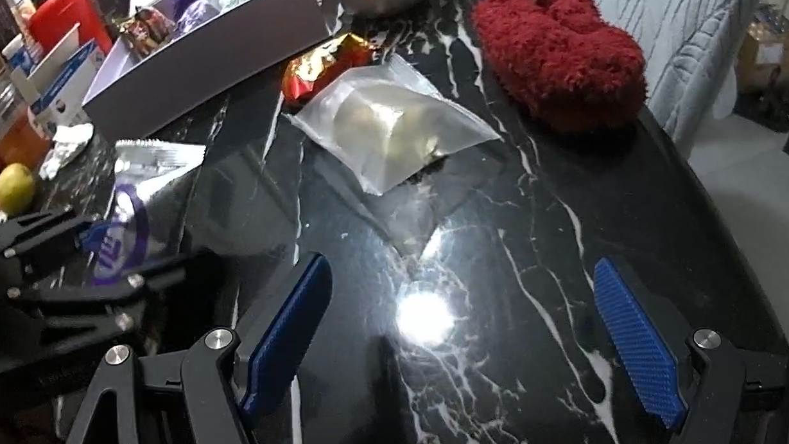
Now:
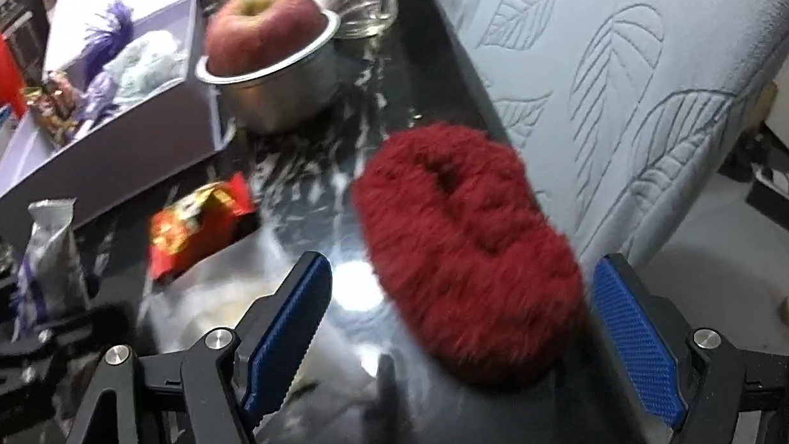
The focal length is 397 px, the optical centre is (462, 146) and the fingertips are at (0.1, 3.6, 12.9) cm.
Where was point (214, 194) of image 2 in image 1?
[349, 37]
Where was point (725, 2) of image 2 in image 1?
out of view
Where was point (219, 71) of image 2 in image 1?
out of view
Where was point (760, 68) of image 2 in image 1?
out of view
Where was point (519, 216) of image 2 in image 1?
[595, 19]
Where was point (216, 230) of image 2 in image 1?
[352, 61]
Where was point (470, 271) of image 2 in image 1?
[568, 37]
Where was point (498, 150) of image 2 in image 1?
out of view
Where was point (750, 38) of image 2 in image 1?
out of view
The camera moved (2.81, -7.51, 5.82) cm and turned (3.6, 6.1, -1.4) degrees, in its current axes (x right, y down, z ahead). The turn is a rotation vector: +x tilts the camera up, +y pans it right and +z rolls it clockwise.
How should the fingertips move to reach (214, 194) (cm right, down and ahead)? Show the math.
In image 1: (349, 37)
Lens distortion: too large to triangulate
Depth by eye ≈ 15.9 cm
Right of the camera ≈ -11.7 cm
Down from the camera ≈ 2.2 cm
Offset = (right, down, depth) - fingertips = (-11.7, 2.2, 15.9) - (0.1, 3.6, 12.9) = (-11.8, -1.4, 3.0) cm
If I closed now, would that point be between the fingertips? no
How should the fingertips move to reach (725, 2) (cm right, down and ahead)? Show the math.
In image 1: out of view, so can't triangulate
Depth by eye ≈ 17.8 cm
Right of the camera ≈ 14.9 cm
Down from the camera ≈ -8.2 cm
Offset = (right, down, depth) - fingertips = (14.9, -8.2, 17.8) - (0.1, 3.6, 12.9) = (14.8, -11.8, 4.9) cm
If I closed now, would that point be between the fingertips? no
